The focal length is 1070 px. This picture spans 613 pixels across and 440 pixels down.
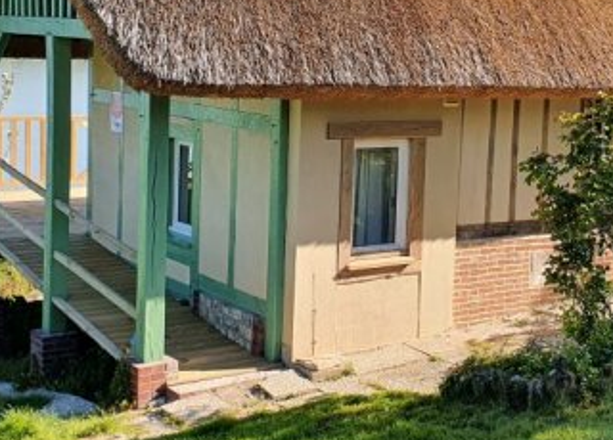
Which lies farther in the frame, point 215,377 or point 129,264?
point 129,264

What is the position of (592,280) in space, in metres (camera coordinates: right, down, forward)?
(2.16, 0.46, 7.92)

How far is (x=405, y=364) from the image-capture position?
867cm

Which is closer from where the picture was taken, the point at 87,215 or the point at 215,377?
the point at 215,377

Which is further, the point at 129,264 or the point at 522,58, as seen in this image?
the point at 129,264

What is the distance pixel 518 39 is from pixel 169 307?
4107mm

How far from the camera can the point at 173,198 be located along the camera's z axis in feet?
34.9

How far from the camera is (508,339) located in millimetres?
9191

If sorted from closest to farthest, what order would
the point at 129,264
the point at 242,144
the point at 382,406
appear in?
1. the point at 382,406
2. the point at 242,144
3. the point at 129,264

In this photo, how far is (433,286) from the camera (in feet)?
30.5

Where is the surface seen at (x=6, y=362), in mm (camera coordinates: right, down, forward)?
(-3104, 1480, 11969)

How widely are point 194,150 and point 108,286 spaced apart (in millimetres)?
1449

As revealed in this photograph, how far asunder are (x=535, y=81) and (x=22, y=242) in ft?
20.2

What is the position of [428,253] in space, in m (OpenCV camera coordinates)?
(1.05, 0.29, 9.18)

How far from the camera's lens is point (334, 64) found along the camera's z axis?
7.90 meters

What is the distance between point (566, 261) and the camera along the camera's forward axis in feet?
26.3

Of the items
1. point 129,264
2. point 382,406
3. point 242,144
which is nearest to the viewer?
point 382,406

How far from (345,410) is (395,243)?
6.27ft

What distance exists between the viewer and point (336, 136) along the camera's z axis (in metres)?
8.54

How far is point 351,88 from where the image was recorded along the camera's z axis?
26.0 ft

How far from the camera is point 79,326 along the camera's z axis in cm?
987

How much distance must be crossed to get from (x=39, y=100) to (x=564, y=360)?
31.7 m

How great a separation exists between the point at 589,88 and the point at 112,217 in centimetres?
569
